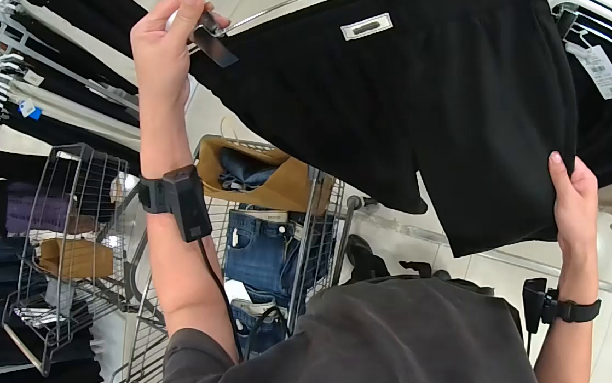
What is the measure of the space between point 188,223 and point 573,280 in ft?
1.382

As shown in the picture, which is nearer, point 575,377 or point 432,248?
point 575,377

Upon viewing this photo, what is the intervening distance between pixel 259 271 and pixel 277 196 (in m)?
0.289

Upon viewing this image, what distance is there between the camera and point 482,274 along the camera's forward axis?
125.1 cm

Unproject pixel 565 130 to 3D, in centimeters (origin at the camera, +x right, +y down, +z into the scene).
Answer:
(27.2, -7.4, 27.7)

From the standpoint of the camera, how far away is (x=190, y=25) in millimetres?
254

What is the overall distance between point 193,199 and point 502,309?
39.3 cm

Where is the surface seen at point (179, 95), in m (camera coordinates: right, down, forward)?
(-0.125, -0.092, 0.298)

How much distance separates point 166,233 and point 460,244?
506 mm

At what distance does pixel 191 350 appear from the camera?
26.9 cm

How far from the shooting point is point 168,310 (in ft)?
1.094

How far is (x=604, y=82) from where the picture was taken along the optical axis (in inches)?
13.01

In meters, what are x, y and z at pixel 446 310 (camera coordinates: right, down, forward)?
(0.161, 0.139, 0.349)

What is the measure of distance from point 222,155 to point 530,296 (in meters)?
0.779

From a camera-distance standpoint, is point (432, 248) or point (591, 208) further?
point (432, 248)

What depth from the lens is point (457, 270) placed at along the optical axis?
1.334m

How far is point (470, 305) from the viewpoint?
1.209 feet

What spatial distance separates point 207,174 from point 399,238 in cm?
88.0

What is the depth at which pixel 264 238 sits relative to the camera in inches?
37.91

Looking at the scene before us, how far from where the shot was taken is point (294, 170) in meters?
0.745
